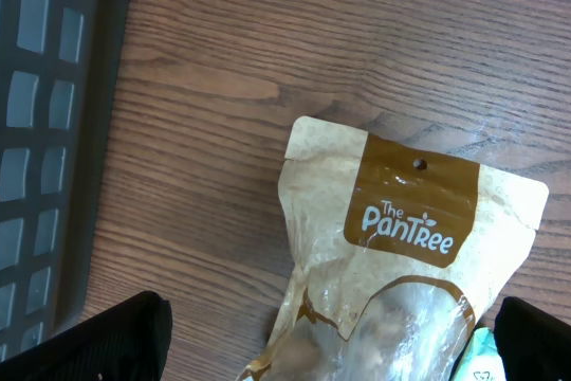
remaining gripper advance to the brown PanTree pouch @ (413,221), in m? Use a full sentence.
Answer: For the fingertips to be even with the brown PanTree pouch @ (413,221), the arm must advance 0.086 m.
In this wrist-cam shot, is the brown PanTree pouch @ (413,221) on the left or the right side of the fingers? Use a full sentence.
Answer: To line up with the brown PanTree pouch @ (413,221), the gripper must shift right.
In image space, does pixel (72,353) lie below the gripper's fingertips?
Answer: Yes.
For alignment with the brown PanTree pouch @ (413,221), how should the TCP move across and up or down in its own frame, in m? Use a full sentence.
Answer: To line the gripper up with the brown PanTree pouch @ (413,221) in its own frame, it should move 0.045 m right and 0.022 m down.
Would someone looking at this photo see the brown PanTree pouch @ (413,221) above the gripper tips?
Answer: Yes.
